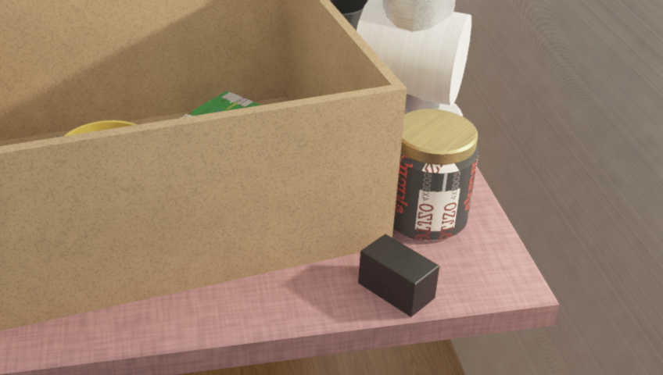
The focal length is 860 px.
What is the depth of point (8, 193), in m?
0.639
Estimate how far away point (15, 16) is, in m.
0.859
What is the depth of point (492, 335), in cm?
173.6
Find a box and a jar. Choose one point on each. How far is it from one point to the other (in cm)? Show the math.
Box: at (398, 274), depth ~ 72.5 cm
Jar: at (435, 174), depth ~ 77.0 cm
Difference across the image ~ 9.2 cm
Depth difference = 77.0 - 72.5 = 4.5 cm
Total distance = sqrt(difference across the image**2 + depth difference**2) = sqrt(9.2**2 + 4.5**2) = 10.2 cm
